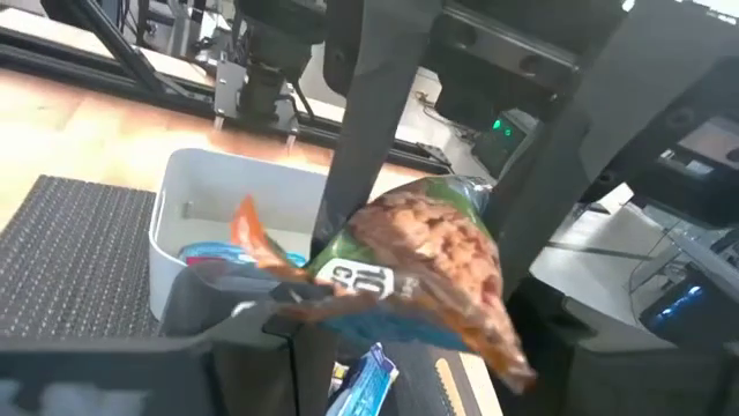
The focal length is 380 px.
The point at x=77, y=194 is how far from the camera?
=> about 34.8 centimetres
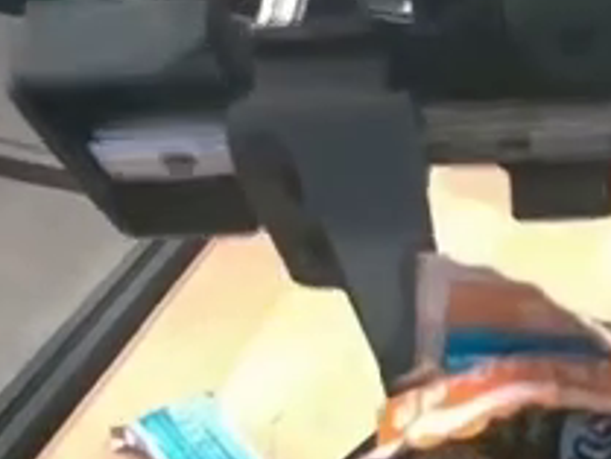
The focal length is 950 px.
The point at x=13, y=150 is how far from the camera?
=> about 222.1 centimetres
